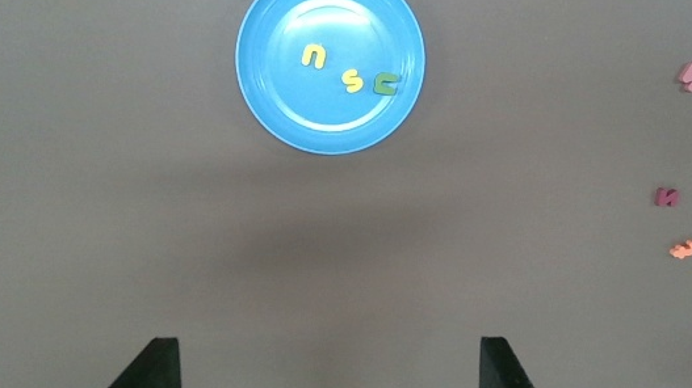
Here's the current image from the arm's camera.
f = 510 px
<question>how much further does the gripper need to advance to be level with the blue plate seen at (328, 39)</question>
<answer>39.8 cm.</answer>
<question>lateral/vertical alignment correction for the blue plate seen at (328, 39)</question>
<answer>2.8 cm to the left, then 15.3 cm up.</answer>
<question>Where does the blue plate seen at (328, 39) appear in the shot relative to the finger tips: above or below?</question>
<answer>Above.</answer>
